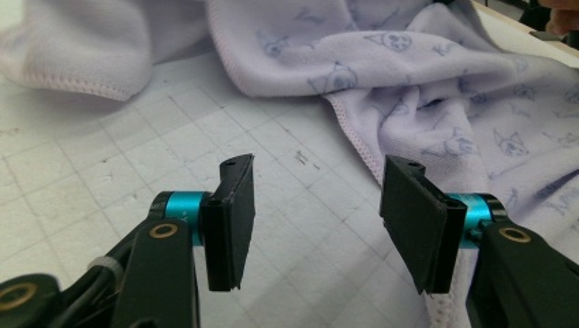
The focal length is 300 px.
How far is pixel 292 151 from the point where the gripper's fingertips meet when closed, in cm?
5.4

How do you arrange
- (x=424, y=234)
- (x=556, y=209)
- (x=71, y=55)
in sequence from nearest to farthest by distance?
(x=424, y=234)
(x=71, y=55)
(x=556, y=209)

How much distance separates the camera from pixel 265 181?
14.9 centimetres

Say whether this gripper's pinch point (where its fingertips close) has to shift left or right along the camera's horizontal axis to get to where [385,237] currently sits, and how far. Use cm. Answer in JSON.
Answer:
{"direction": "right", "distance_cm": 3.6}

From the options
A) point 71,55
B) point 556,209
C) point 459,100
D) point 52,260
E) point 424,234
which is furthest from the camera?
point 459,100

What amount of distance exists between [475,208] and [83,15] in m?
0.194

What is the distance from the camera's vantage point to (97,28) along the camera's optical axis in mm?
156

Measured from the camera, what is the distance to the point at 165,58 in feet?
0.635

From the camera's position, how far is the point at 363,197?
6.07 inches

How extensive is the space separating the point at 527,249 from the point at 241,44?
17.1 centimetres

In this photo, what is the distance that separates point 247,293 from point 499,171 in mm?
170

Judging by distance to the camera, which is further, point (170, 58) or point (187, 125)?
point (170, 58)

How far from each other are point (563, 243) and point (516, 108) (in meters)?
0.114

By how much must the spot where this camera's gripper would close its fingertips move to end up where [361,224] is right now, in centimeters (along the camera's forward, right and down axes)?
(3.0, 2.5, 2.2)

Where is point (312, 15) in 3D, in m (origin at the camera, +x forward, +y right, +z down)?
(0.203, 0.015, -0.102)

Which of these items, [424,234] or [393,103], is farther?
[393,103]

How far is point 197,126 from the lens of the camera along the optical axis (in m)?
0.163

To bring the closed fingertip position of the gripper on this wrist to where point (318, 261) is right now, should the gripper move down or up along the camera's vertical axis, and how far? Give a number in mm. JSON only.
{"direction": "down", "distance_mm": 35}

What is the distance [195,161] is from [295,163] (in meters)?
0.051

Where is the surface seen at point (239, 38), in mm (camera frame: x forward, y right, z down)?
(182, -31, -77)

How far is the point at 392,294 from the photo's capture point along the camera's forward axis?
0.409 feet

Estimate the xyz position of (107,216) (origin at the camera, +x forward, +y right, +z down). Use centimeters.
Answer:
(12.2, -7.6, 2.2)

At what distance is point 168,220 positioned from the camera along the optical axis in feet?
0.231

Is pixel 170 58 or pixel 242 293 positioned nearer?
pixel 242 293

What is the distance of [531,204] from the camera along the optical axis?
17.3cm

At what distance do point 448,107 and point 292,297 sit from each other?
16.9 centimetres

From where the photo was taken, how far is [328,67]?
7.33 inches
